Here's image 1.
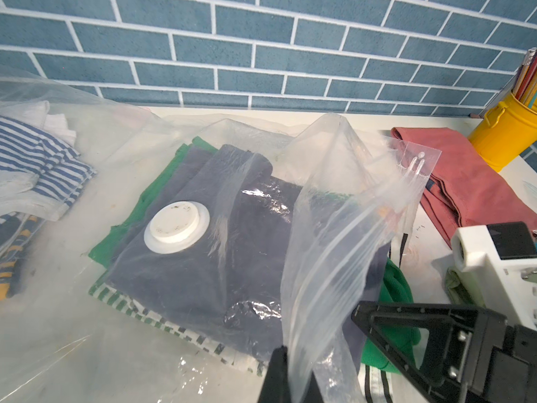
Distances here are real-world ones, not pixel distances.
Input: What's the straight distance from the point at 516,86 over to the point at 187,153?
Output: Approx. 55.5 cm.
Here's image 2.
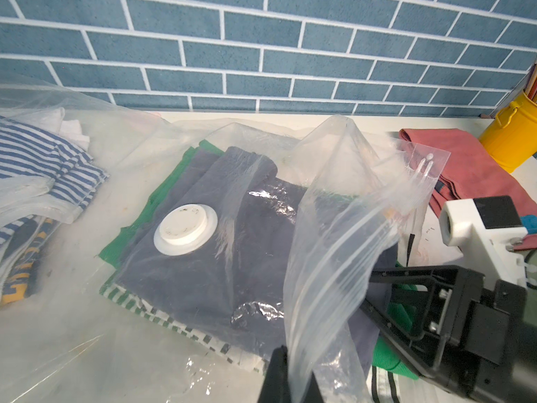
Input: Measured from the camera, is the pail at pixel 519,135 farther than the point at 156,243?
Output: Yep.
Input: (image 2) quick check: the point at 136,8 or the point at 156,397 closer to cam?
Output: The point at 156,397.
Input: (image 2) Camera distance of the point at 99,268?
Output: Approx. 25.4 cm.
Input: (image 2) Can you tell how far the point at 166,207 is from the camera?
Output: Approx. 27.5 cm.
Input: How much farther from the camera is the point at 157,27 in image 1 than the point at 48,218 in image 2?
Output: 8.1 cm.
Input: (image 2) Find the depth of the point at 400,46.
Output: Approx. 41.6 cm.
